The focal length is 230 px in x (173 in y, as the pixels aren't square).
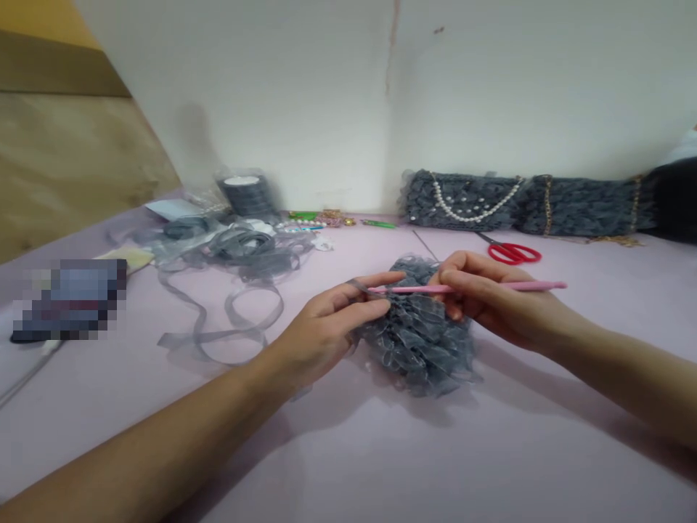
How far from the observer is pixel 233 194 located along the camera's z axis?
1.515 ft

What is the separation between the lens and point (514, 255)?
40.6 cm

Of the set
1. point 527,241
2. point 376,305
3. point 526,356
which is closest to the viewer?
point 376,305

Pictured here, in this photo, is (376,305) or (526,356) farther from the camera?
(526,356)

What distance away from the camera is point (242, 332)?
10.81 inches

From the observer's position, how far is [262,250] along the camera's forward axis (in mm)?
397

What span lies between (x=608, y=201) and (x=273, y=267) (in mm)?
646

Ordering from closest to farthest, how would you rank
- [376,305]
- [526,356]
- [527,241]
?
1. [376,305]
2. [526,356]
3. [527,241]

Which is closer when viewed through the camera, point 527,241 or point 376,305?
point 376,305

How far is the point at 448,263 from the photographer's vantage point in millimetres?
200

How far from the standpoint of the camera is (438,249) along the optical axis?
0.440m

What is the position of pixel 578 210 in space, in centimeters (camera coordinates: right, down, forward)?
(44.6, -13.0, 44.3)

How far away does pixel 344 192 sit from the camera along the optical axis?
515mm

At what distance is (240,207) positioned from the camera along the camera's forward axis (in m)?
0.492

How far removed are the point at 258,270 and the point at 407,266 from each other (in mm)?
240

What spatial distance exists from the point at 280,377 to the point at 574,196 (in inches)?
24.58

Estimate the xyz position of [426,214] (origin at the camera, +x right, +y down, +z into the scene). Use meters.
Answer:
(0.166, -0.133, 0.487)

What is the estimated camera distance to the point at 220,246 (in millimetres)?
394

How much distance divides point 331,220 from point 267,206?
14.8cm

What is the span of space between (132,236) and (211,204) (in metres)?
0.180

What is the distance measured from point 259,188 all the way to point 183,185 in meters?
0.228

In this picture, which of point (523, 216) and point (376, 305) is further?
point (523, 216)

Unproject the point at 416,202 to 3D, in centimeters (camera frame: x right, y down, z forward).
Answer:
(14.2, -16.2, 47.5)
